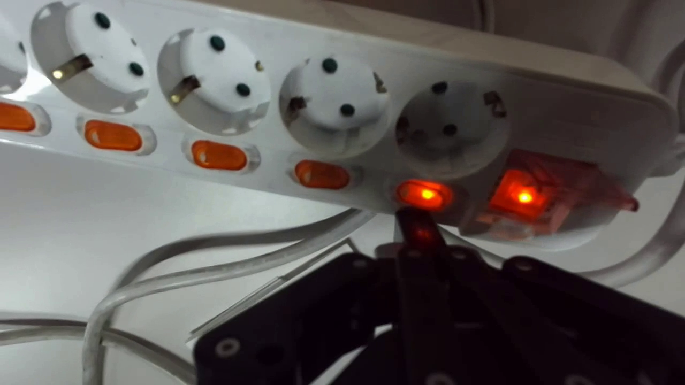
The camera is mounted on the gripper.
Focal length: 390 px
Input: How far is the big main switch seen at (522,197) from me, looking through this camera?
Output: 0.145 metres.
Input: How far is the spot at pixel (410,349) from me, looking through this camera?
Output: 0.077 metres.
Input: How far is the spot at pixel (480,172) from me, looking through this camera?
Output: 0.142 metres.
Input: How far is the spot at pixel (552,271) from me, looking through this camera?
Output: 0.118 metres.
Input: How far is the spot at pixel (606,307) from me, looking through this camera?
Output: 0.101 metres.
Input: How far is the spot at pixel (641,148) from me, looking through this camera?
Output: 0.129 metres.
